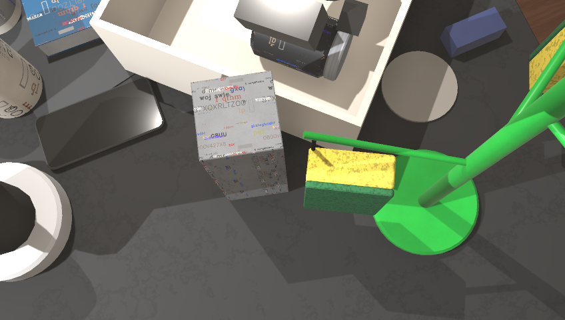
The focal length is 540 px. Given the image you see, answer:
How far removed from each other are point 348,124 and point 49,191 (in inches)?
13.51

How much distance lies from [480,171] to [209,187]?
323 millimetres

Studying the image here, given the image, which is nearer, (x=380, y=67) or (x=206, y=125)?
(x=206, y=125)

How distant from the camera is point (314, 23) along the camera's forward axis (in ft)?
1.799

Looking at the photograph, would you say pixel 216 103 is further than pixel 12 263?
No

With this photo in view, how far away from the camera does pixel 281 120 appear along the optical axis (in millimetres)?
611

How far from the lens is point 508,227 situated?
0.617 meters

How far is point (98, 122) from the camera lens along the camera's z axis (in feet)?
2.140

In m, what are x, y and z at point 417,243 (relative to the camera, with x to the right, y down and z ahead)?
(0.151, 0.093, 0.603)

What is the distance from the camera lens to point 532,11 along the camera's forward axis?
1654 mm

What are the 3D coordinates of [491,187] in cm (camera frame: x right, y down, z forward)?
(24.3, 3.1, 62.9)

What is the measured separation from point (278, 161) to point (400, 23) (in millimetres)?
197

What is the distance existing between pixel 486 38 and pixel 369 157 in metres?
0.314

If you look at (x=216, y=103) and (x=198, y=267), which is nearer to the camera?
(x=216, y=103)

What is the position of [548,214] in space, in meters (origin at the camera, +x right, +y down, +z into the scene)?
(0.305, 0.062, 0.620)

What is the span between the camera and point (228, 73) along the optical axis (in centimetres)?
54.2

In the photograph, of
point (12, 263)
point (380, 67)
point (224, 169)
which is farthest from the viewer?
point (12, 263)

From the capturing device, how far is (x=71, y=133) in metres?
0.650

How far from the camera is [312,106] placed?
53.1cm

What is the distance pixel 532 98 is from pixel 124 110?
1.506 ft

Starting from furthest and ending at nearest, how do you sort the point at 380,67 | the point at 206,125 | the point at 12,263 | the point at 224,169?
the point at 12,263 → the point at 380,67 → the point at 224,169 → the point at 206,125

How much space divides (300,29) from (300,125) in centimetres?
10.6

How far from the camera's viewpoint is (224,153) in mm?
446
